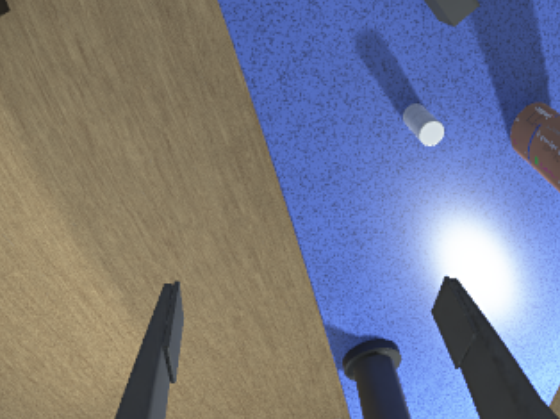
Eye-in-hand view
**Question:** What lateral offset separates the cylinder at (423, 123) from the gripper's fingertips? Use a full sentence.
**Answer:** Measured left/right from the fingertips, the cylinder at (423, 123) sits 14.3 centimeters right.

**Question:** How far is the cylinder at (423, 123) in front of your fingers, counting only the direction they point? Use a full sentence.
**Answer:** Looking down the gripper's axis, the fingertips are behind the cylinder at (423, 123) by 26.1 centimeters.

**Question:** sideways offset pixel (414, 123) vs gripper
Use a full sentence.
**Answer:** Compared with the fingertips, pixel (414, 123) sits off to the side by 14.0 centimeters right.

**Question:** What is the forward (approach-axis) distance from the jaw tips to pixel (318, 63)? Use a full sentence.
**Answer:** Along the gripper's pointing direction, pixel (318, 63) lies ahead of the fingertips by 30.2 centimeters.

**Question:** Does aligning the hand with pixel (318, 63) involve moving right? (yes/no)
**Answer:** yes

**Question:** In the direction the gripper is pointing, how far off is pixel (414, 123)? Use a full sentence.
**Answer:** Only counting the approach direction, pixel (414, 123) is forward of the fingertip plane by 27.4 centimeters.

